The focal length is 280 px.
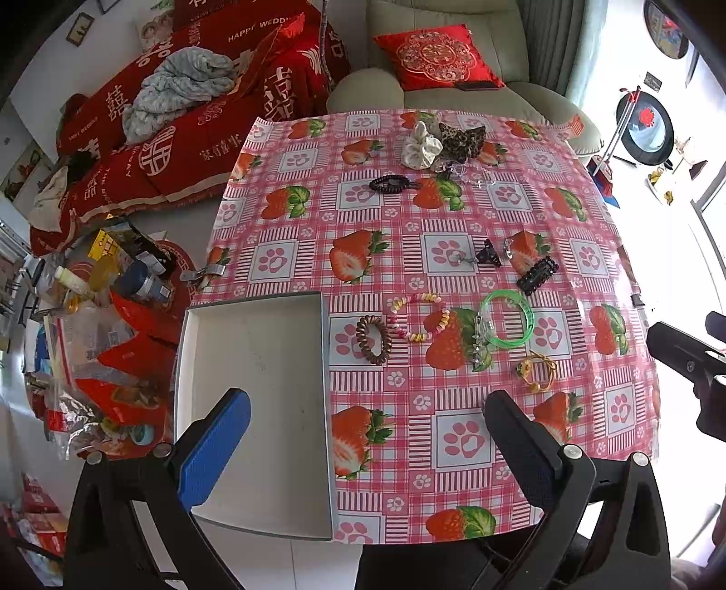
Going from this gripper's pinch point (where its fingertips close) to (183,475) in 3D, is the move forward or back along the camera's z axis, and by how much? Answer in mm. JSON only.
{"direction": "back", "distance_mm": 75}

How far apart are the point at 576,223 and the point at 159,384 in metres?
0.930

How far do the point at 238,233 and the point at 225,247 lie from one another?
0.107 ft

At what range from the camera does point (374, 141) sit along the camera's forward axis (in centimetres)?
49.2

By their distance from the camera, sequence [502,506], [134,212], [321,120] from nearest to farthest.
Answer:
[502,506]
[321,120]
[134,212]

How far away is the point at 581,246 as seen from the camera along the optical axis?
14.10 inches

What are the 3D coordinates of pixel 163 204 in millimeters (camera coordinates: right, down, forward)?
(-1115, -582, 1163)

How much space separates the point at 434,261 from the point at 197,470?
36.1 cm

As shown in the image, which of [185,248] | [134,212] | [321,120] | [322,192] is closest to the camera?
[322,192]

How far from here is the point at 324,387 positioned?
0.947 ft

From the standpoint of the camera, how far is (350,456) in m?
0.291

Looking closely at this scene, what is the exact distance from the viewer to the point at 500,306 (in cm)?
33.9

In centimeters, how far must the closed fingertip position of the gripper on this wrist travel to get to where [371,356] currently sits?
19.4

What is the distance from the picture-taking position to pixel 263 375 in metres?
0.330

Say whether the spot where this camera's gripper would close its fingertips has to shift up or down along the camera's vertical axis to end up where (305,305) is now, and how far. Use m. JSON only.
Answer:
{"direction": "up", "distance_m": 0.041}

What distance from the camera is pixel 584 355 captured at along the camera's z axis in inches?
11.65

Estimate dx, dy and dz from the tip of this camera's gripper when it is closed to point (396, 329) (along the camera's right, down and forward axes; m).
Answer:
(0.037, -0.011, 0.208)

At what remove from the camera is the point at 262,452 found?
0.292 meters

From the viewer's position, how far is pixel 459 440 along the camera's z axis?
285mm

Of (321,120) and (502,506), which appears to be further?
(321,120)

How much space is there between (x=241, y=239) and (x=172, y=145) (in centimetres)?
105.2

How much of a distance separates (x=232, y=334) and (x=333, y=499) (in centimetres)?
24.9

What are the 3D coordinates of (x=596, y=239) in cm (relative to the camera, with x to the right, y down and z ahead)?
(41.0, -12.5, 36.3)

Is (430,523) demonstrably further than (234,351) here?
No

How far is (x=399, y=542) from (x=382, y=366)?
22.1 centimetres

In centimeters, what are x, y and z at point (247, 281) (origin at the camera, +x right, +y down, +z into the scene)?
(-17.8, -4.3, 39.3)

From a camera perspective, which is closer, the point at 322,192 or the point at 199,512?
the point at 199,512
